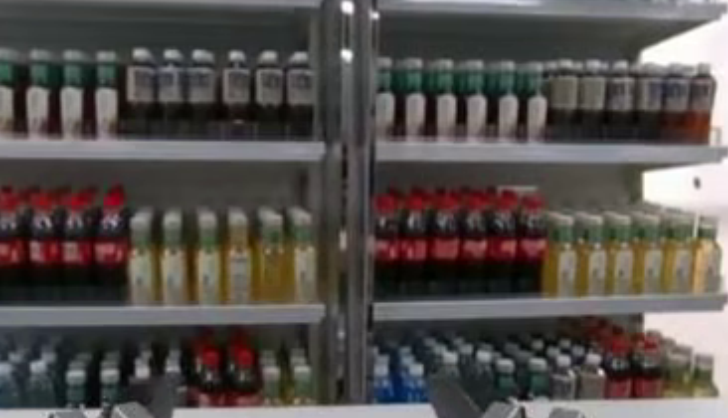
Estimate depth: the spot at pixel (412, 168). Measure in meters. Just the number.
1.82

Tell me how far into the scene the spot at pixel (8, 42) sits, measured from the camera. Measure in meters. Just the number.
1.59

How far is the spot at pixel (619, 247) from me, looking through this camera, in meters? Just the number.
1.64

